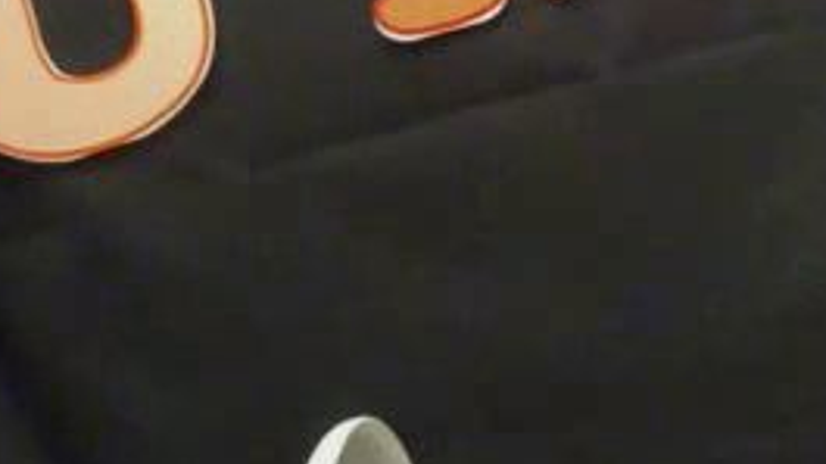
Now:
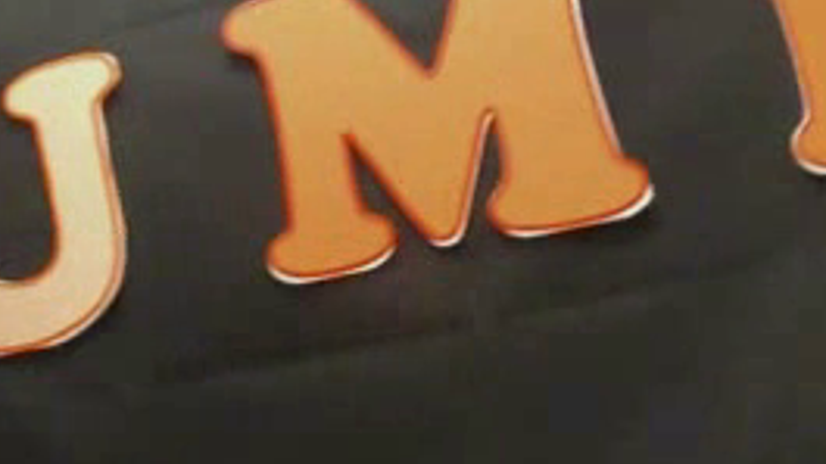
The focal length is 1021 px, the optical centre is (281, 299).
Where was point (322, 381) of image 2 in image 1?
[434, 147]
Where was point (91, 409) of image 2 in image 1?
[186, 202]
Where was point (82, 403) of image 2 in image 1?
[175, 197]
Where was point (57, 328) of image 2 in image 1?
[144, 117]
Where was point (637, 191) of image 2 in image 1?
out of view
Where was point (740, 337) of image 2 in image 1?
out of view
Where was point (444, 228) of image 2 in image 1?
out of view
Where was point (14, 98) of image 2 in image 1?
out of view
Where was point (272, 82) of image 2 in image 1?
out of view
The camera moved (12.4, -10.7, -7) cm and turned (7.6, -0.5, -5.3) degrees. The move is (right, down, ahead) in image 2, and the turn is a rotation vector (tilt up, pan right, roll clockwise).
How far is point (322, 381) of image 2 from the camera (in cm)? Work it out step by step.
Same point in image 1: (434, 147)
Lens distortion: too large to triangulate
Depth by eye ≈ 100.5 cm
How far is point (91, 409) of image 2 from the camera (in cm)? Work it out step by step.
Same point in image 1: (186, 202)
Lens distortion: too large to triangulate
Depth by eye ≈ 106.5 cm
